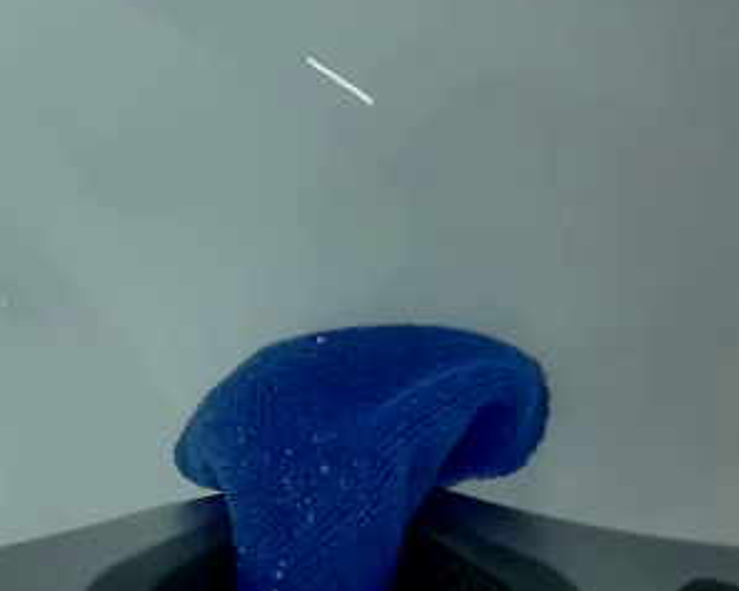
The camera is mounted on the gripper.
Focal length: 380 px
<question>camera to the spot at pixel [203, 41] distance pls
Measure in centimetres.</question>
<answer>13 cm</answer>
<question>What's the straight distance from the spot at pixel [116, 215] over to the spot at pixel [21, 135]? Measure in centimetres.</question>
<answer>9 cm</answer>
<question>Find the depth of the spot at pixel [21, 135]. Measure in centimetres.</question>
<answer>14 cm</answer>
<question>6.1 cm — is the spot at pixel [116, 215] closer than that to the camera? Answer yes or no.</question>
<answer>no</answer>
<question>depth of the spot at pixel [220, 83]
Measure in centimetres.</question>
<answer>14 cm</answer>
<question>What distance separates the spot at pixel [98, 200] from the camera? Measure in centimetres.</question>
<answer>14 cm</answer>
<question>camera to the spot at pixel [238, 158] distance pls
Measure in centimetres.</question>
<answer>14 cm</answer>
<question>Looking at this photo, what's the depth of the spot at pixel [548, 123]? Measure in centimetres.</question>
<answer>13 cm</answer>
